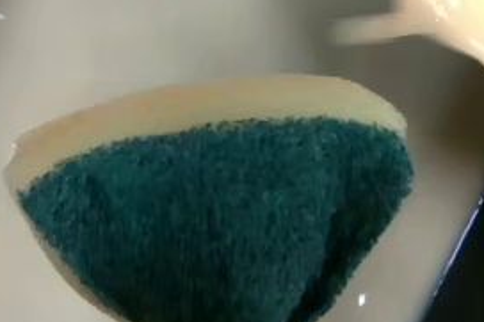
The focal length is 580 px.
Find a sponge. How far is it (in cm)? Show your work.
Position in the image: (210, 194)
Opposite edges: (126, 321), (408, 156)
Span in pixels = √((408 - 126)² + (321 - 156)²) = 327 px
Real span ≈ 4.5 cm
Distance = focal length · real span / span in pixels = 580 · 4.5 / 327 = 8.0 cm
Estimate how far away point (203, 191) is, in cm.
7.4
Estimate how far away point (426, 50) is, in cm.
17.6
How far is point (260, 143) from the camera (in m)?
0.075
